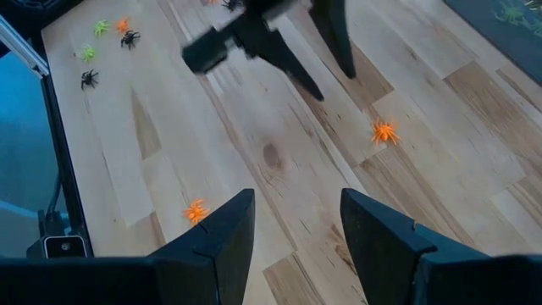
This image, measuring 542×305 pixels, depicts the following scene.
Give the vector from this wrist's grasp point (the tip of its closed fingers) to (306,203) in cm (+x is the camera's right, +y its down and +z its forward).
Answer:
(2.1, 3.5, 17.9)

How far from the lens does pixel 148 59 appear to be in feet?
1.324

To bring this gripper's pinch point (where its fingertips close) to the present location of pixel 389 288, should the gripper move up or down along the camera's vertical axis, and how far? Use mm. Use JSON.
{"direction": "down", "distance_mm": 17}

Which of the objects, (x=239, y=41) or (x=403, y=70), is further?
(x=403, y=70)

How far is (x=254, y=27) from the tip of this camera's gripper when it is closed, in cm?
15.2

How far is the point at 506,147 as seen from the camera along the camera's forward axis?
256 millimetres

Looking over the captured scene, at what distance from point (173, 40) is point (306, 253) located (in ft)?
1.141

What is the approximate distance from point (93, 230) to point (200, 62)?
27.7 cm

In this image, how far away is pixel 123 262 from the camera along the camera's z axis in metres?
0.034

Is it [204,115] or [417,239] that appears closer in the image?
[417,239]

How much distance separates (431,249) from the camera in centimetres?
6.1

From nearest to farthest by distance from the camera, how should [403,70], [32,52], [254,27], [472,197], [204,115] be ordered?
[254,27] < [472,197] < [403,70] < [204,115] < [32,52]

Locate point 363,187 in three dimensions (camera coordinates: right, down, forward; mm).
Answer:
(89, 36, 278)

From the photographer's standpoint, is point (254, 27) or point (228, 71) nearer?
point (254, 27)

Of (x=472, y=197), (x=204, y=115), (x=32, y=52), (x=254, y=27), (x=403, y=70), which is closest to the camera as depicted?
(x=254, y=27)

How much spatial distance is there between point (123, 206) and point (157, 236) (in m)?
0.067

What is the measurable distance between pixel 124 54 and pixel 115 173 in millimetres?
189

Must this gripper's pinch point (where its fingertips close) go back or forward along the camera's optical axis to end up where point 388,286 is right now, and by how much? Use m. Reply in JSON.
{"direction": "back", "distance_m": 0.038}

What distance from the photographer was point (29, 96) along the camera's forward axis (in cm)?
44.5

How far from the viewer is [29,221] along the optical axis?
1.194 ft

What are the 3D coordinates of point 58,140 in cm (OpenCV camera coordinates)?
(-32.2, -1.8, 40.1)

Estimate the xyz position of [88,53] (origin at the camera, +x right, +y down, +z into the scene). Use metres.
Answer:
(-0.304, -0.160, 0.441)

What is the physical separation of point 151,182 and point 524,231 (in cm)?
38.8

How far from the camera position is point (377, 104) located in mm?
299

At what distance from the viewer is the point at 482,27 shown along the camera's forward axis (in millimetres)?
292

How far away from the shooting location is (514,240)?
0.772ft

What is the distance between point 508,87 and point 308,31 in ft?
0.734
